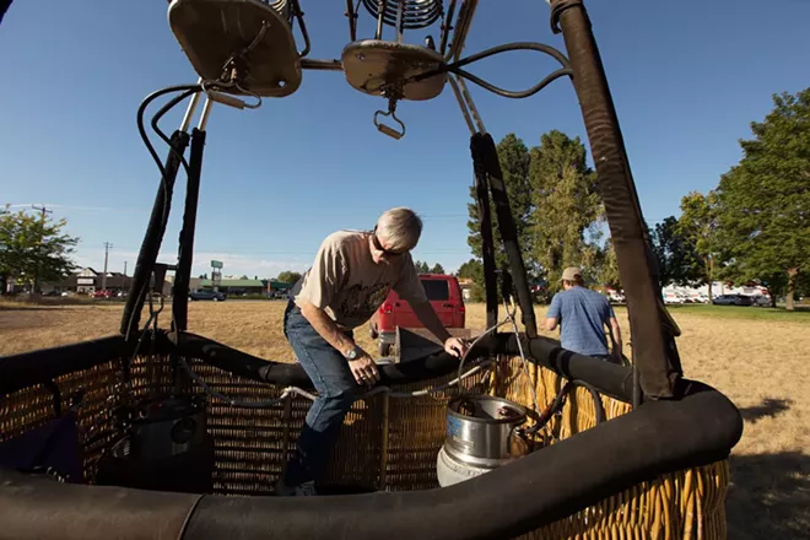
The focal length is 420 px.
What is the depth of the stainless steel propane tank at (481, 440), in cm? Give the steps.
Edges: (465, 394), (465, 480)
Real size ≈ 26.9 cm
Size in the image = 480 − 394 = 86 px
Distance from the camera = focal length × real size / size in the image = 420 × 26.9 / 86 = 131.4 cm
